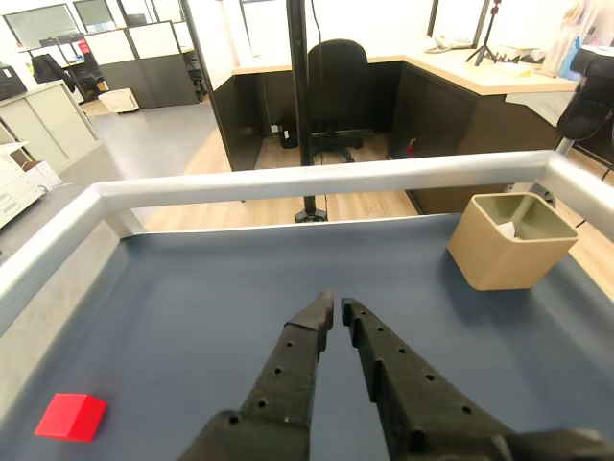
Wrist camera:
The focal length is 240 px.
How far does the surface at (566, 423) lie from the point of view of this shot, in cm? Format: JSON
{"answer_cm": 20.9}

